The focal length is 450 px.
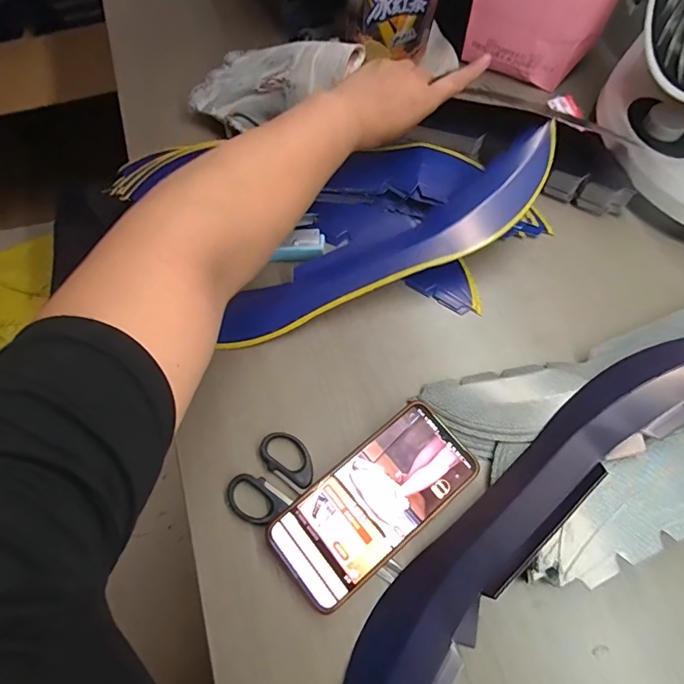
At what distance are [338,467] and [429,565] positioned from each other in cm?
9.5

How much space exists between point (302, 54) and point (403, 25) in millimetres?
116

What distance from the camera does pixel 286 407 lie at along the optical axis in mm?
394

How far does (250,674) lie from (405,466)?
0.587 ft

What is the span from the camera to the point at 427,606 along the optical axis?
31.3 centimetres

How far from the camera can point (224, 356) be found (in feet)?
1.351

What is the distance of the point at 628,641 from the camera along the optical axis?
1.042ft

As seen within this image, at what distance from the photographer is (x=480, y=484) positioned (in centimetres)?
36.0

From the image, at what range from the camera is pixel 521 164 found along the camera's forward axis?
410 millimetres

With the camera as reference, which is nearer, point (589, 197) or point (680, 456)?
point (680, 456)

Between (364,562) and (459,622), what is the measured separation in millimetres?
74

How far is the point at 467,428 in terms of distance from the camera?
37.0 cm

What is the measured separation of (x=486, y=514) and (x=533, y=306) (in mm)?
195

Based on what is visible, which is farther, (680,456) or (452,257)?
(452,257)

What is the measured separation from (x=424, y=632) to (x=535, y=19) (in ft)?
1.914

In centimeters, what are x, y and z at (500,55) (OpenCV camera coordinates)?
(18.5, -33.4, 52.8)

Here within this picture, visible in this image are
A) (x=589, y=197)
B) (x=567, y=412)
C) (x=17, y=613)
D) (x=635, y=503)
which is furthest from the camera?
(x=589, y=197)

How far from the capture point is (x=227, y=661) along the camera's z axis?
316 millimetres

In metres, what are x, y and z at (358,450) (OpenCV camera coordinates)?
(0.013, 0.087, 0.361)

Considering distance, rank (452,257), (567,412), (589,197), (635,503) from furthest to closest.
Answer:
1. (589,197)
2. (452,257)
3. (567,412)
4. (635,503)

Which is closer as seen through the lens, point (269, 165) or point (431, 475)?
point (269, 165)

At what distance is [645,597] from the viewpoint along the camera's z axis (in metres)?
0.330

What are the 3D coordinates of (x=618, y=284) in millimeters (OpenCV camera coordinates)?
(254, -53, 416)
